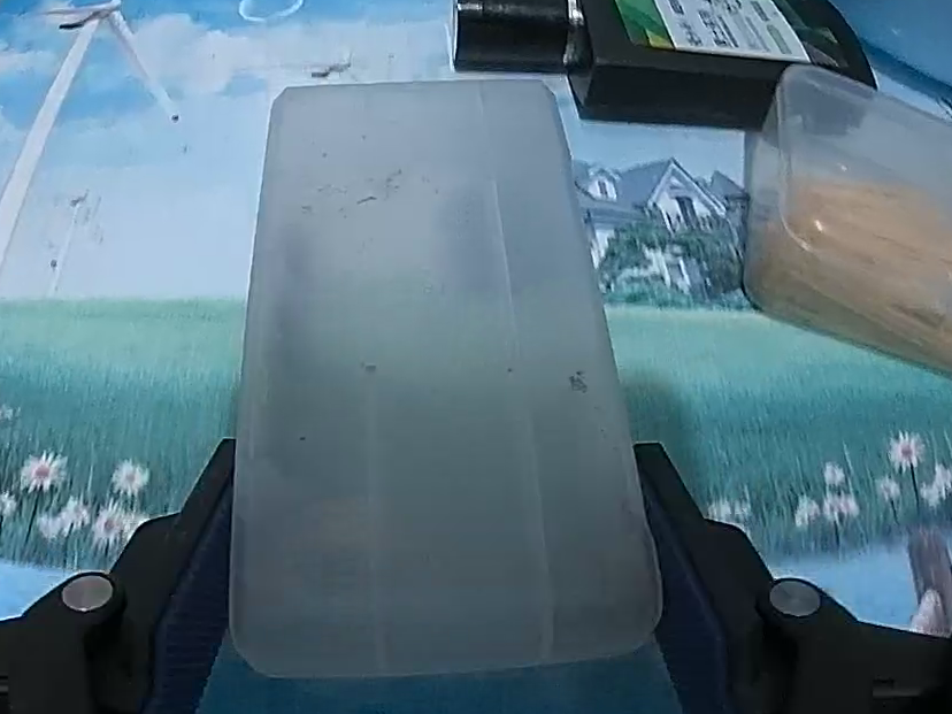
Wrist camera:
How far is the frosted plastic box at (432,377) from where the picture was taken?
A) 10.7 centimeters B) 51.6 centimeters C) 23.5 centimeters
A
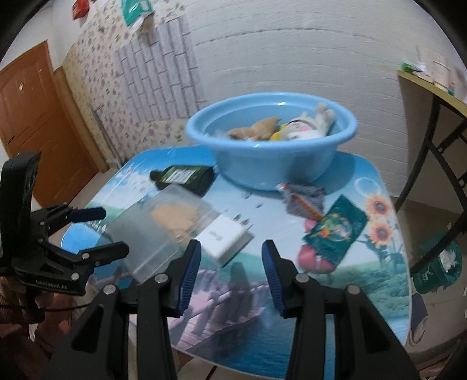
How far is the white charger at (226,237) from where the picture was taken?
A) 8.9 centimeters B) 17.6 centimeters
B
